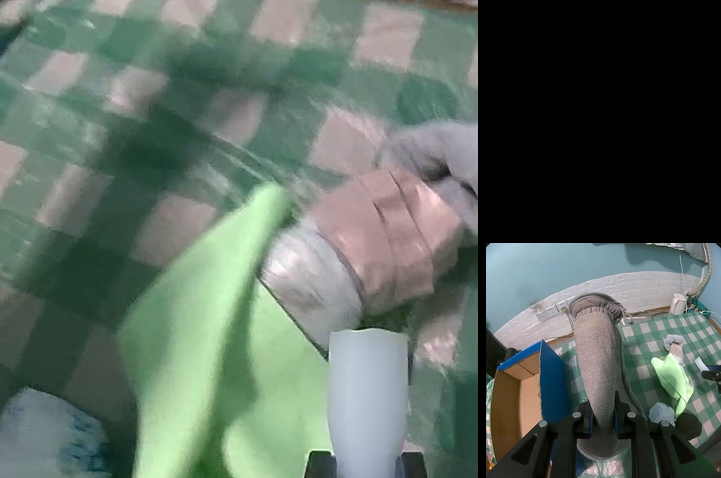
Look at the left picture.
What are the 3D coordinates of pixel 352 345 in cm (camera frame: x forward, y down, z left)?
(12.1, 2.5, -2.7)

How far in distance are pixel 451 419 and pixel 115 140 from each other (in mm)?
209

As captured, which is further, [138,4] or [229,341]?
[138,4]

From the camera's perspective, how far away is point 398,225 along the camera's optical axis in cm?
17.1

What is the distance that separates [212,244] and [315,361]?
0.053 meters

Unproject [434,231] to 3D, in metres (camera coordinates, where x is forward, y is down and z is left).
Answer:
(0.171, -0.004, -0.066)

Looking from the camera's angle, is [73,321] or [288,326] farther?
[73,321]

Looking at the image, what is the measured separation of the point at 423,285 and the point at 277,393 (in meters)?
0.062

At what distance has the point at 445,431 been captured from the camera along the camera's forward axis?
0.584 feet

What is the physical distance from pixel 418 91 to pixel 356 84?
0.101 feet

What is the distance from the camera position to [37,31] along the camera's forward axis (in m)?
0.316

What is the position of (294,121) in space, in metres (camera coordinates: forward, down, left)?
(0.253, -0.057, -0.025)

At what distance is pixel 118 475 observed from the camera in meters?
0.194

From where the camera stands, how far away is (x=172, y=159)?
25.9 cm

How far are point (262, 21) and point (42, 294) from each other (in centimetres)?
18.0

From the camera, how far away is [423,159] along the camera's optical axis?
0.190m

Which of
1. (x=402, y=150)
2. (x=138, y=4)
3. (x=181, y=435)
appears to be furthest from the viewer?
(x=138, y=4)

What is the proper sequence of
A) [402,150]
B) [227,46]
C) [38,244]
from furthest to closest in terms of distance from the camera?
[227,46] → [38,244] → [402,150]

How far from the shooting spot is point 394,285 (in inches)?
6.61

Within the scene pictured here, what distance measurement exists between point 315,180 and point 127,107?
112mm

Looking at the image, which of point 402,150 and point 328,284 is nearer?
point 328,284

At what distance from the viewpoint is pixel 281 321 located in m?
0.157

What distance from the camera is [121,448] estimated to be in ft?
0.656
